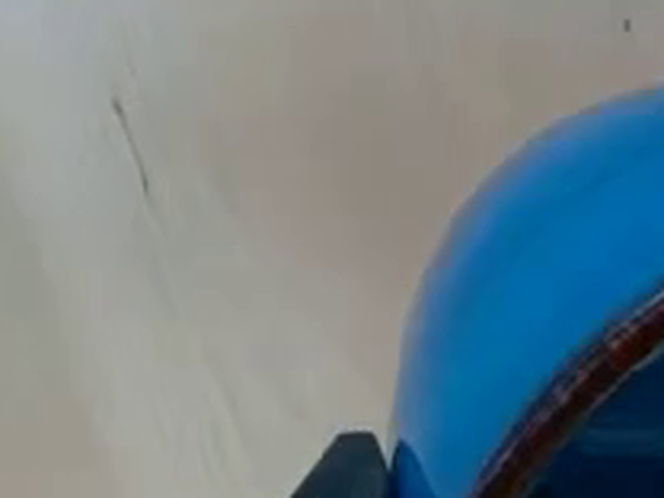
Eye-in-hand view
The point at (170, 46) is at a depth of 8.3 in.
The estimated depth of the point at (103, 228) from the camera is 8.7 in.
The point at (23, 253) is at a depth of 8.8 in.
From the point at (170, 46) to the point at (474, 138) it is 2.5 in.
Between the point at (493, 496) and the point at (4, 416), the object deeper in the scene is the point at (4, 416).
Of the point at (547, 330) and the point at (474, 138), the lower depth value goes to the point at (547, 330).
